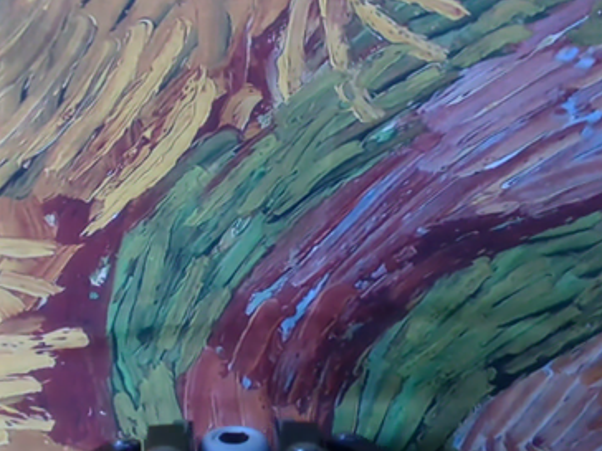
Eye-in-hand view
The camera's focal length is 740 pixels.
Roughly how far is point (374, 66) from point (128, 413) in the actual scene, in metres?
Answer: 0.233 m.
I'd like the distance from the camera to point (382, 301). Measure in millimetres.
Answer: 414 mm.
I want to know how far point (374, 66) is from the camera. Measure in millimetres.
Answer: 402 mm.
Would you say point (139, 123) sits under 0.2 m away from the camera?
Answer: No.
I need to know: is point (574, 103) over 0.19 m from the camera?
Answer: Yes.
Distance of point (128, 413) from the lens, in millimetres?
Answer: 412 mm.
